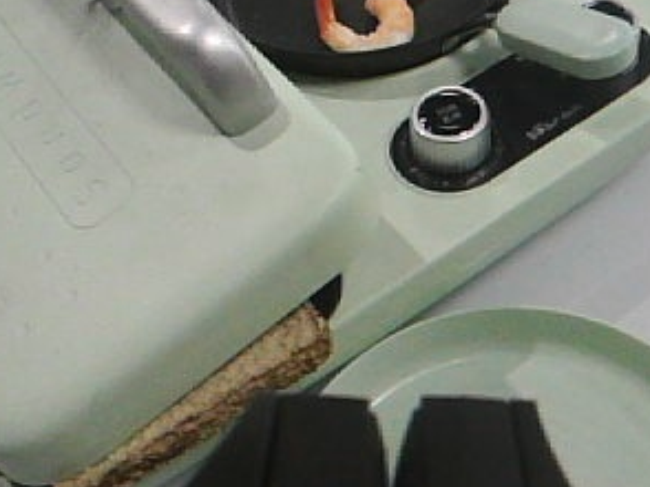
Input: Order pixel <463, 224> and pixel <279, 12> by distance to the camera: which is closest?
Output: pixel <463, 224>
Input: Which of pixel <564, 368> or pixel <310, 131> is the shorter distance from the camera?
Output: pixel <310, 131>
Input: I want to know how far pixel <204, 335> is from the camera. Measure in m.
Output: 0.373
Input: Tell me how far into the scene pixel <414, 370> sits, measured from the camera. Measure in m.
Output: 0.452
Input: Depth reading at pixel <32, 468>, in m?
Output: 0.366
